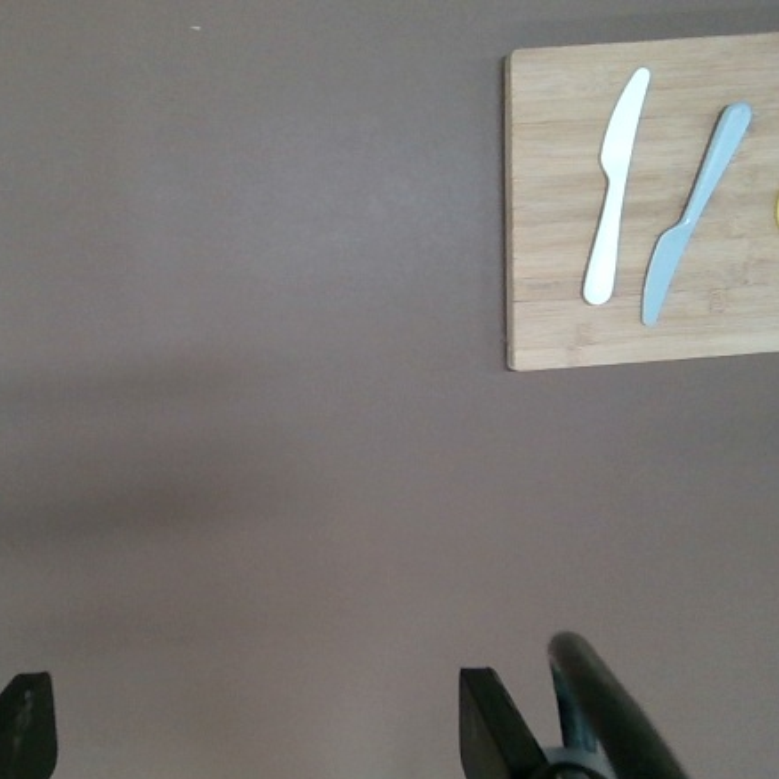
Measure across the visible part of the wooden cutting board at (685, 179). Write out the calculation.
True size ≈ 24.0 cm
Opposite edges: (677, 41), (697, 357)
Apparent size = √((697 - 677)² + (357 - 41)²) = 317 px
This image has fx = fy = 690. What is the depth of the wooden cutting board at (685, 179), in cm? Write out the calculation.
Depth = focal length × true size / apparent size = 690 × 24.0 / 317 = 52.2 cm
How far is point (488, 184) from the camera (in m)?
0.53
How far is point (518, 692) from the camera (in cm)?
62.8
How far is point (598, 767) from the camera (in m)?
0.11
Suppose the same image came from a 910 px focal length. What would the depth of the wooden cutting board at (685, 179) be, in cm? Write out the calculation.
Depth = focal length × true size / apparent size = 910 × 24.0 / 317 = 68.9 cm
